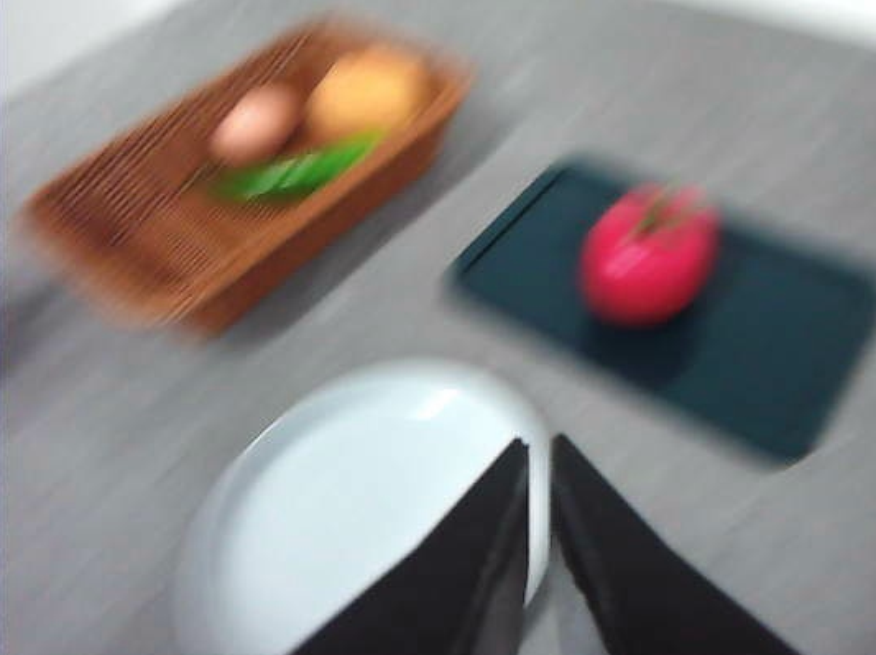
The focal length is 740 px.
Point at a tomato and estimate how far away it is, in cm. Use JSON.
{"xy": [648, 253], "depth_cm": 43.7}
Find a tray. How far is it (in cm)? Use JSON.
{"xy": [158, 251], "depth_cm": 56.1}
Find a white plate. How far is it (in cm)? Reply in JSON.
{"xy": [345, 483], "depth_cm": 42.1}
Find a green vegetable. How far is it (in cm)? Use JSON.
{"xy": [295, 178], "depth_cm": 56.0}
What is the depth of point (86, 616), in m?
0.387
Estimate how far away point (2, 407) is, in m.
0.483
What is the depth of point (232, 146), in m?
0.589
